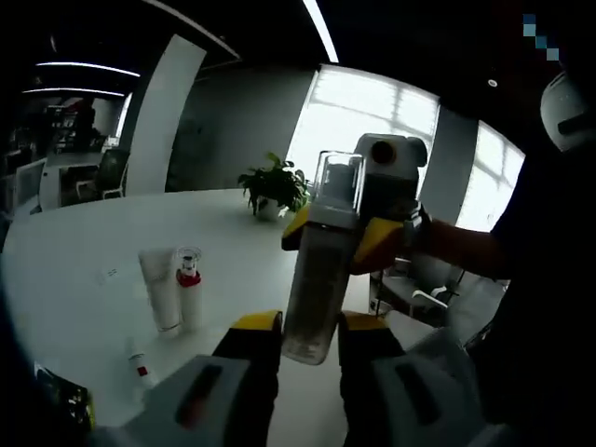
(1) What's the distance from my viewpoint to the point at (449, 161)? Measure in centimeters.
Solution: Approximately 185 centimeters.
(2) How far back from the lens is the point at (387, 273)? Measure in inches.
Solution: Roughly 72 inches.
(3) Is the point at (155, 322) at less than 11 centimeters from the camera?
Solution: nope
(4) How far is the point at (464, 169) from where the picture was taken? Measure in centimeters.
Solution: The camera is 179 centimeters from the point at (464, 169).
